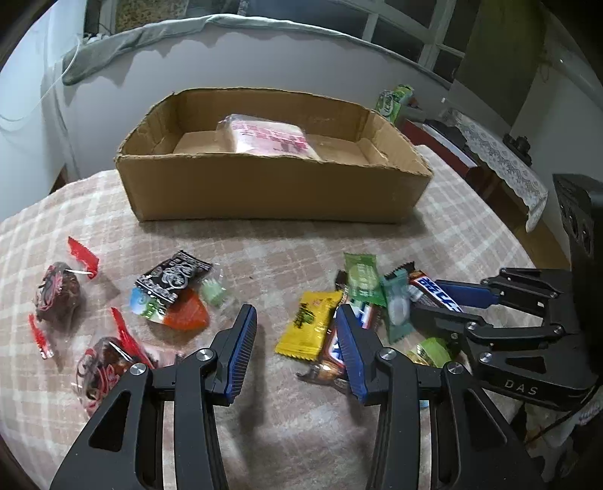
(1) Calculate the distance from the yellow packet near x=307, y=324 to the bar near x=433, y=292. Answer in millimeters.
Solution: About 95 millimeters
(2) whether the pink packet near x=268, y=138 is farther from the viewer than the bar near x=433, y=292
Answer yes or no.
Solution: Yes
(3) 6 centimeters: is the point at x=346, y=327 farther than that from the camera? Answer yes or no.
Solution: Yes
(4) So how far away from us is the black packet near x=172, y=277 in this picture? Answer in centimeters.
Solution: About 12.1 centimeters
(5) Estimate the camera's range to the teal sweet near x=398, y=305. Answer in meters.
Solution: About 0.142 meters
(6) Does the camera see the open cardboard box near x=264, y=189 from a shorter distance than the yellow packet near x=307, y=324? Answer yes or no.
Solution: No
